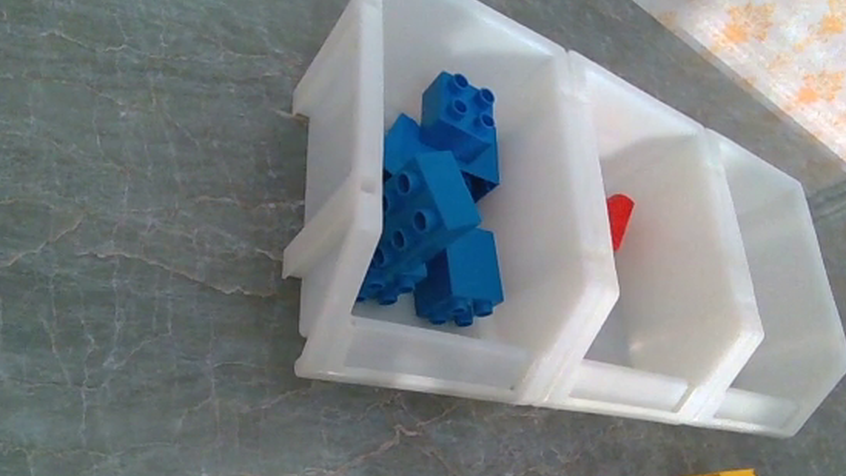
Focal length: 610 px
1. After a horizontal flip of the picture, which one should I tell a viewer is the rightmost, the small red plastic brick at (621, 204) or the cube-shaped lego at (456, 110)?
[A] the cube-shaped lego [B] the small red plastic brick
A
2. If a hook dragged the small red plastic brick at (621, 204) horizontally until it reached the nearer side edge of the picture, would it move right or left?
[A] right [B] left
A
